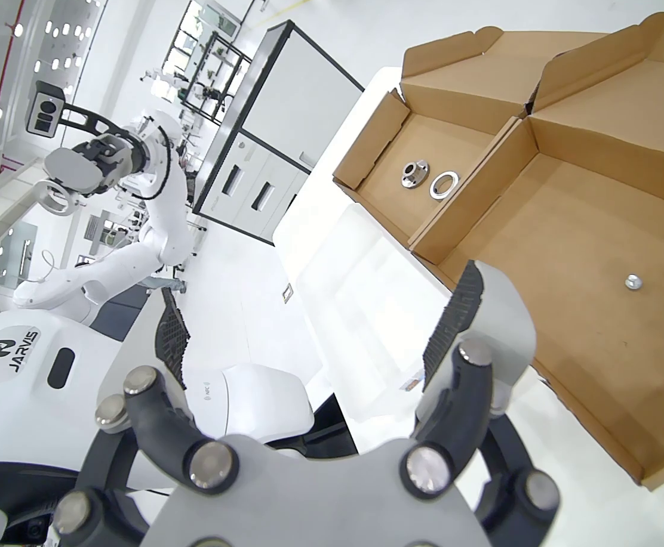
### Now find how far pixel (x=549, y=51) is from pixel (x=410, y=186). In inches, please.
13.2 inches

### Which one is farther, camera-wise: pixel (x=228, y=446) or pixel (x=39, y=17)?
Pixel (x=39, y=17)

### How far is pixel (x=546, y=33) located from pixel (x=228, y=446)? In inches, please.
30.5 inches

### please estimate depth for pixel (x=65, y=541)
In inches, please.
1.9 inches

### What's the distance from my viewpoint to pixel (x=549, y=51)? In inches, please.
18.5 inches

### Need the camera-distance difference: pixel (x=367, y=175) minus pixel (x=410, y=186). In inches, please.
4.6 inches

